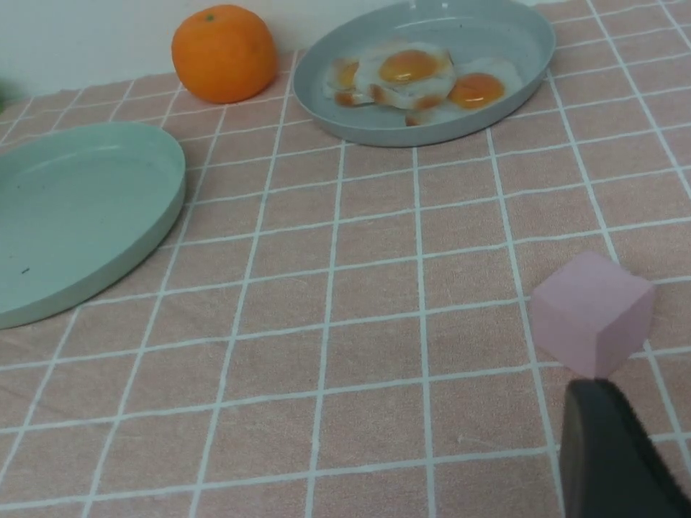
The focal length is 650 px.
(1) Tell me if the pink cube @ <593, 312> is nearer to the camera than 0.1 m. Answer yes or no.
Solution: No.
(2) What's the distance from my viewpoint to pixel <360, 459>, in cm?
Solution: Maybe 26.5 cm.
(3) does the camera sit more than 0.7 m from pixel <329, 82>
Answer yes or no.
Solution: No.
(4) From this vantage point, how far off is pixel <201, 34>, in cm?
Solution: Maybe 48.8 cm.
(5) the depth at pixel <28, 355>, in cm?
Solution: I'd estimate 36.0 cm.
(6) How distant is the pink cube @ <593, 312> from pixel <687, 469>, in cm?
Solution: My estimate is 6.5 cm.
